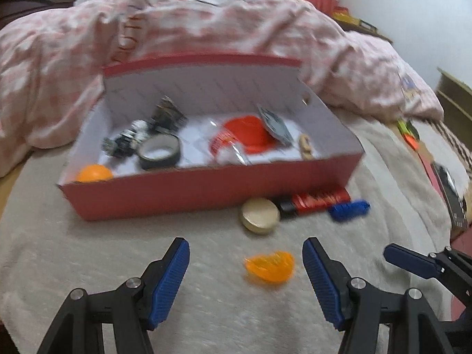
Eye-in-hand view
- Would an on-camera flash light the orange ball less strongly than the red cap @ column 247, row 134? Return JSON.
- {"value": "no"}
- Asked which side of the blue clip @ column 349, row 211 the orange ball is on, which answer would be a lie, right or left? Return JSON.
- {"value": "right"}
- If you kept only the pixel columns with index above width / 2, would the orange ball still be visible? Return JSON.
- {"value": "no"}
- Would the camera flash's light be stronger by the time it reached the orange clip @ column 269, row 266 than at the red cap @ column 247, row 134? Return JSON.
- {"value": "yes"}
